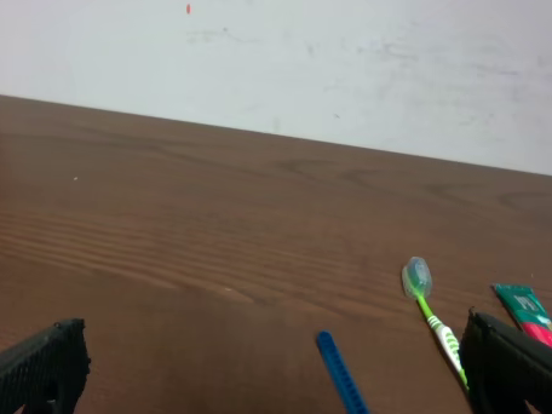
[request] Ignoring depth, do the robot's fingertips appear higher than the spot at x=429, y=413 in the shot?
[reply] yes
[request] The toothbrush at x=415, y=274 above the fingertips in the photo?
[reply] yes
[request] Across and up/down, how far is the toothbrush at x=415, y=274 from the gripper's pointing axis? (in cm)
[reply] 13.0cm to the right, 13.9cm down
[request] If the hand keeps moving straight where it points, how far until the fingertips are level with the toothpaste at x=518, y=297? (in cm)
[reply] 20.1cm
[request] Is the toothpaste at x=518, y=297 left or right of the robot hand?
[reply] right
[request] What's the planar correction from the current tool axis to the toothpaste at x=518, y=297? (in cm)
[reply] 22.4cm to the right, 16.0cm down
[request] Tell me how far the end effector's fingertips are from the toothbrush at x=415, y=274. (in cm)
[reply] 28.2cm
